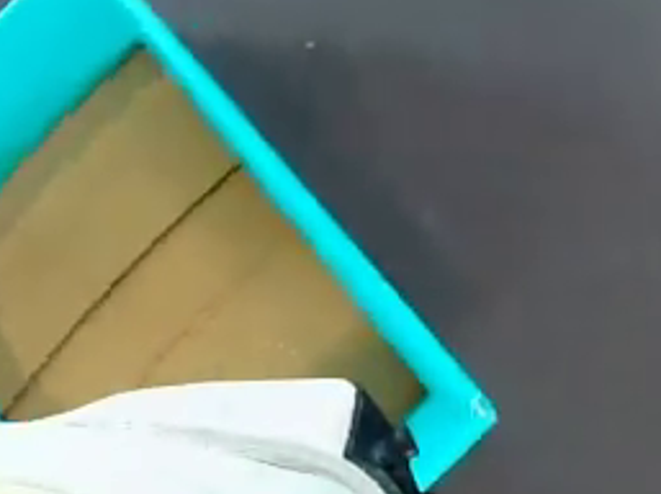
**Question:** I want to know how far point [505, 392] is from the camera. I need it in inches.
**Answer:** It's roughly 14.4 in from the lens.

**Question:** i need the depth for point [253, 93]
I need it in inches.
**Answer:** Its depth is about 16.1 in.

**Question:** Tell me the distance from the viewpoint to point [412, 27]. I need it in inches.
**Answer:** Looks like 16.2 in.

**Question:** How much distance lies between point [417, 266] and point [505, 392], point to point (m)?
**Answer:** About 0.111 m.

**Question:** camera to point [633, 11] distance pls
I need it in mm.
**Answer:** 408 mm from the camera.

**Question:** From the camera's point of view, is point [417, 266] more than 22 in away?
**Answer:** No

